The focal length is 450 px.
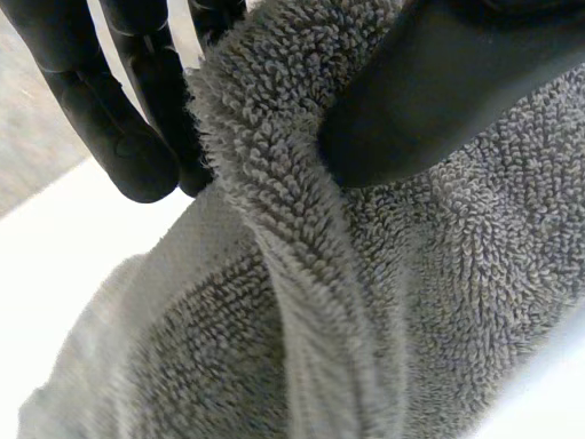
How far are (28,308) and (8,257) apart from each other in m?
0.125

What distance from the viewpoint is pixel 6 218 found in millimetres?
600

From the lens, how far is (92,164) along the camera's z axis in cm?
62.9

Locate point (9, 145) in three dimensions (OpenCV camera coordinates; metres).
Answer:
(-0.382, -0.100, 0.585)

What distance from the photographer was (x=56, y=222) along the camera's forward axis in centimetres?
54.1

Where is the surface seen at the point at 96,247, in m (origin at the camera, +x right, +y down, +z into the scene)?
(-0.205, 0.029, 0.463)

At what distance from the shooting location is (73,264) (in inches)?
17.95

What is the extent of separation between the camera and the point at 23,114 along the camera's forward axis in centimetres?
58.3

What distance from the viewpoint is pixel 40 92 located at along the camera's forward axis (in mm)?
587

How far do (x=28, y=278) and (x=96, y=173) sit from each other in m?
0.183

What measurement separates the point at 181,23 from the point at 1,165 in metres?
0.329

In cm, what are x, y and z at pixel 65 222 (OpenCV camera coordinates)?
(-27.5, 0.4, 53.2)

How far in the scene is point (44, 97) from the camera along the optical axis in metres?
0.591

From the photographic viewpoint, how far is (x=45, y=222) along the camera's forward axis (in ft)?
1.815

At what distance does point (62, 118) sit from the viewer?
612 millimetres
